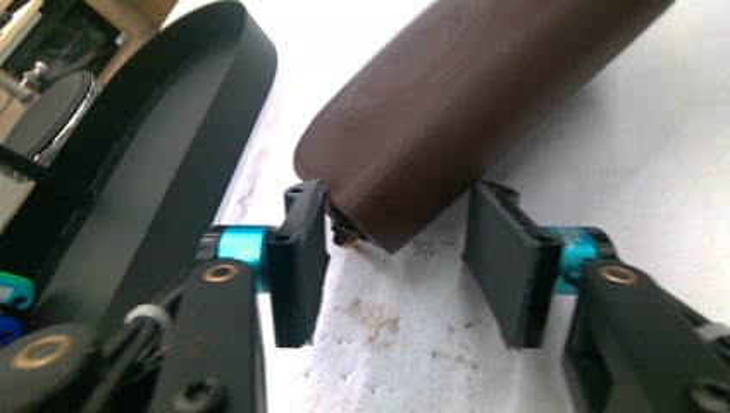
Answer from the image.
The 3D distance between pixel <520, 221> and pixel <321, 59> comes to 18.0 centimeters.
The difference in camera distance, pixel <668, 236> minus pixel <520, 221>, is 2.1 centimeters.
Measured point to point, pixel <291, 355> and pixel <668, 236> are 12.3 centimeters apart.
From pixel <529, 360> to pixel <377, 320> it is 4.8 centimeters.
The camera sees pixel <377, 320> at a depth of 12.7 centimeters.
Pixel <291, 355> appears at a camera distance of 13.6 centimeters.
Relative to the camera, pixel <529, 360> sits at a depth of 10.1 centimeters.
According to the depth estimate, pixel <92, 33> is 221.8 centimeters from the camera.
